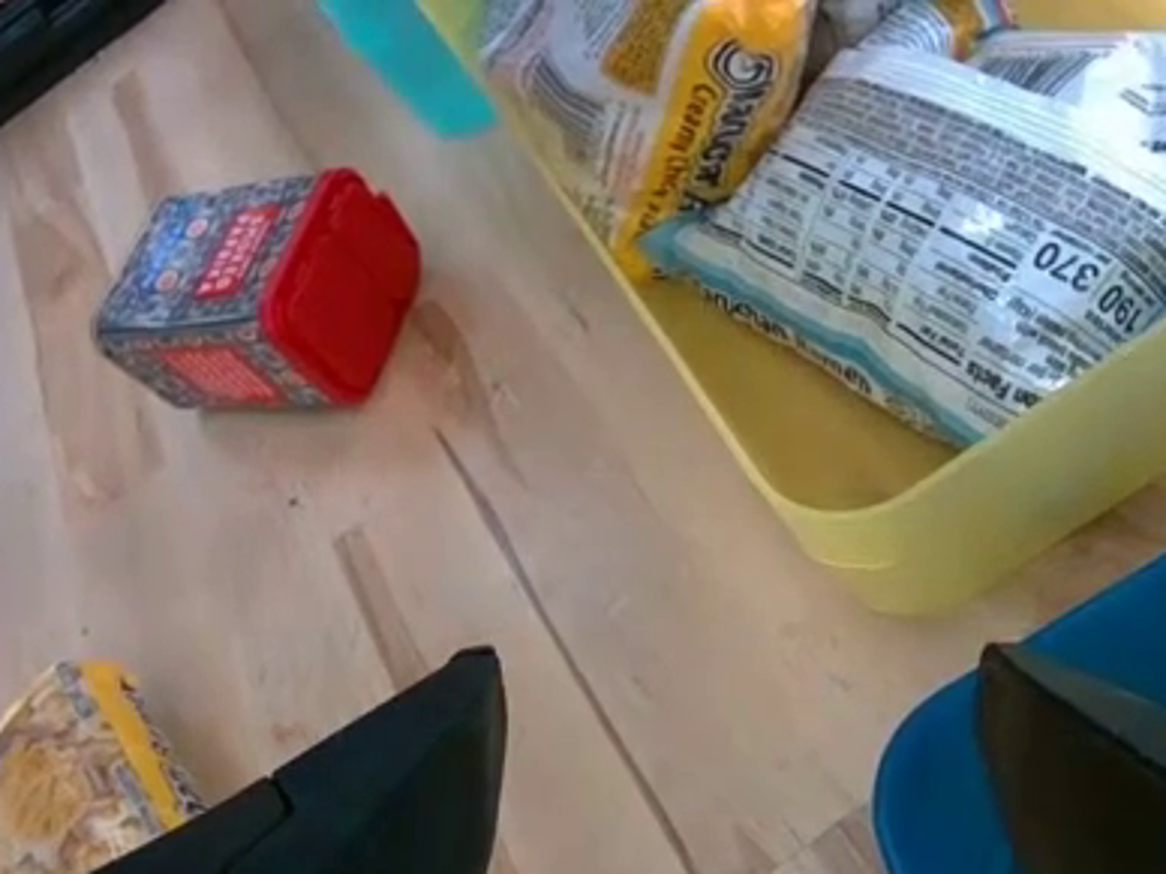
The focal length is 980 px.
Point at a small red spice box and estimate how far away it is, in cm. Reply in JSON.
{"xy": [250, 313], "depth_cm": 28.1}
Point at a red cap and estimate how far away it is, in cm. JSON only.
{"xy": [338, 295], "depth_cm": 29.7}
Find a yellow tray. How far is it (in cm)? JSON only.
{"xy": [921, 521], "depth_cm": 16.5}
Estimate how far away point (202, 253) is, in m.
0.309
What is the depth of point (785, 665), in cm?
22.4
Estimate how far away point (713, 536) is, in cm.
24.6
